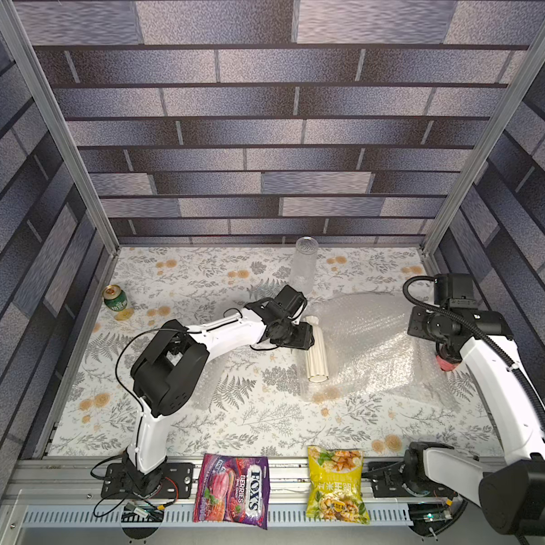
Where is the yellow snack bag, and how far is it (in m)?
(336, 493), 0.700 m
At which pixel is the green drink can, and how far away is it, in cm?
(115, 298), 95.3 cm
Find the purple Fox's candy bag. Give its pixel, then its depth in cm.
(236, 488), 72.8 cm
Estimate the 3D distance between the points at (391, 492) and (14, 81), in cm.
126.9
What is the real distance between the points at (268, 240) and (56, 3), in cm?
86.3
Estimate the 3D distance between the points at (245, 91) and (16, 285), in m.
0.737
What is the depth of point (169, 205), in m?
1.137
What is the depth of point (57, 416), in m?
0.883
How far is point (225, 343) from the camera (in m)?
0.589
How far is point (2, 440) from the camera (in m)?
0.730
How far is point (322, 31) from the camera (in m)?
0.768
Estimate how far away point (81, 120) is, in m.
0.906
